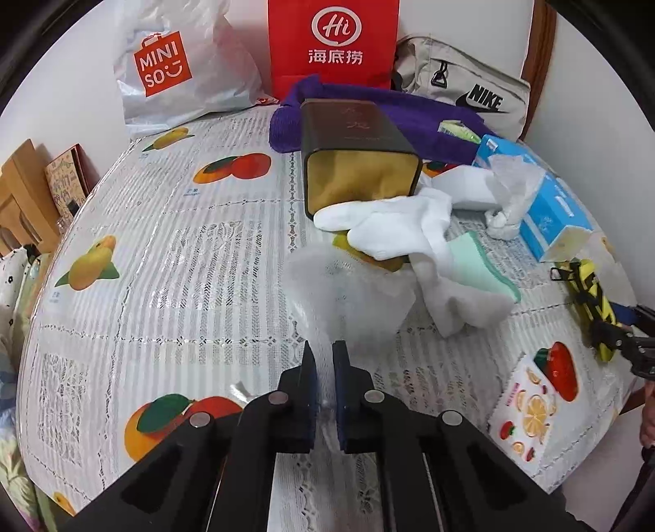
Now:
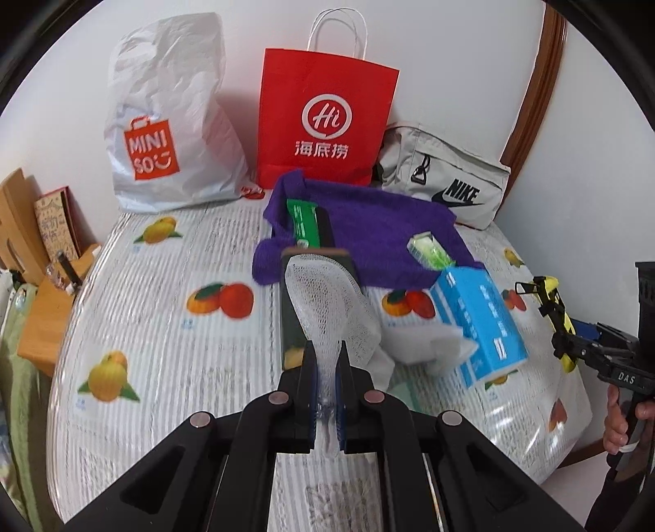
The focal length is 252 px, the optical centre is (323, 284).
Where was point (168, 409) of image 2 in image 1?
[150, 278]
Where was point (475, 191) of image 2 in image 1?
[498, 99]
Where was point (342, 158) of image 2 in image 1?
[358, 64]
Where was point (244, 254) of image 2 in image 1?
[261, 136]
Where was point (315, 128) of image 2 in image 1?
[327, 36]
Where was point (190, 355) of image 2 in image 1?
[189, 218]
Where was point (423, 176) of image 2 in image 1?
[443, 80]
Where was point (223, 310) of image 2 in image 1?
[234, 175]
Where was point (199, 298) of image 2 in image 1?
[209, 171]
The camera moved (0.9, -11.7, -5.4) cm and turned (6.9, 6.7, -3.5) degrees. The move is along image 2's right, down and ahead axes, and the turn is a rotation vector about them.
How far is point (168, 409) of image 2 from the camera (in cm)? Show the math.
Same point in image 1: (150, 278)
Lens distortion: too large to triangulate
Estimated depth ~ 19.0 cm
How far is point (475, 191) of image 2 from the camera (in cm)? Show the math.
Same point in image 1: (498, 99)
Lens distortion: too large to triangulate
Estimated depth ~ 45.7 cm
